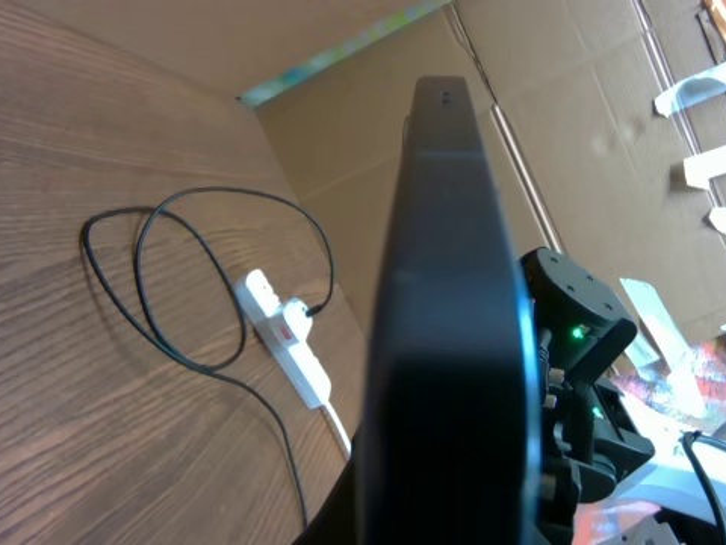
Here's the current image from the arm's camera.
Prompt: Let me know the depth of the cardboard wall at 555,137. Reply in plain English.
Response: The range from the camera to the cardboard wall at 555,137 is 91.7 cm.

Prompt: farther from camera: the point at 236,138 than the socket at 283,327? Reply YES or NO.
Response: YES

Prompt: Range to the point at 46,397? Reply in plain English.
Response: Along the camera's viewing axis, the point at 46,397 is 35.5 cm out.

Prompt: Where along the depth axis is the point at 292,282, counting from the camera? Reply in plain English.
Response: The point at 292,282 appears at a camera distance of 83.1 cm.

